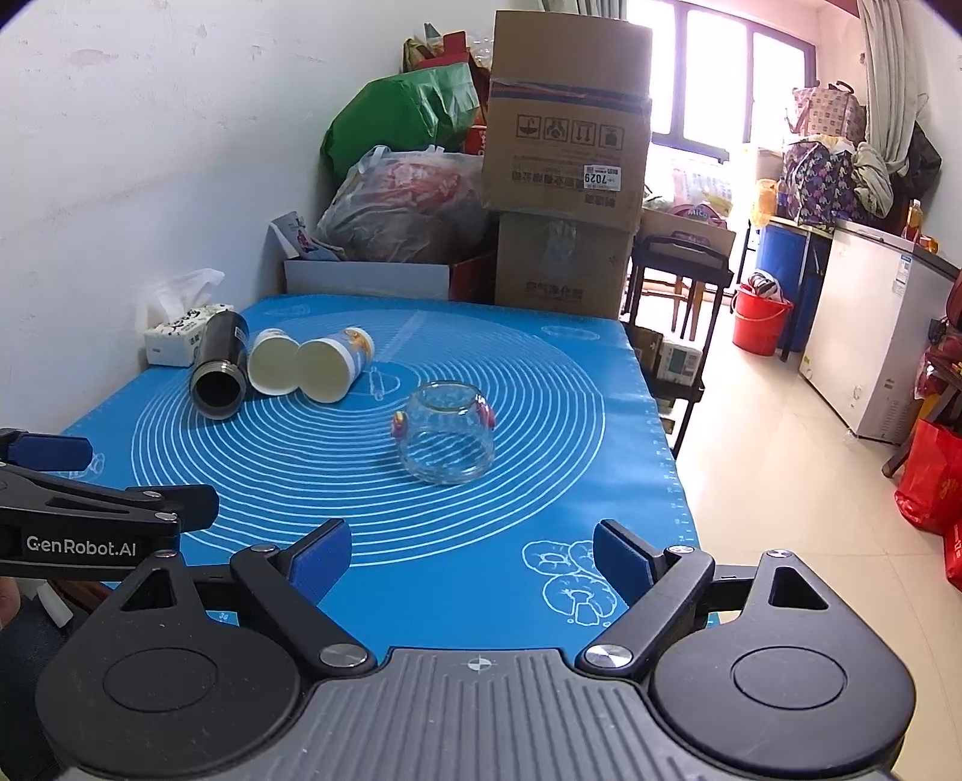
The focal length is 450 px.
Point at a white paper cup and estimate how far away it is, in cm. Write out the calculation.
Position in the image: (332, 361)
Edges: (327, 336), (346, 393)
Apparent size = √((346 − 327)² + (393 − 336)²) = 60 px
Real size ≈ 6.3 cm
Depth = focal length × real size ÷ apparent size = 450 × 6.3 ÷ 60 = 47.2 cm
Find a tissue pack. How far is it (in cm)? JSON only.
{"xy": [172, 343], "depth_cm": 51.7}
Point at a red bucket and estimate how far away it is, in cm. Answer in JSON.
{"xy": [759, 318], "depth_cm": 197.9}
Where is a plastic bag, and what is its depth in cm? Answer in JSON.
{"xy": [398, 207], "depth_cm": 80.9}
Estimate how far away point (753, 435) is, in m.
1.403
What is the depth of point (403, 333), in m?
0.659
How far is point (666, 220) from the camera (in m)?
0.760
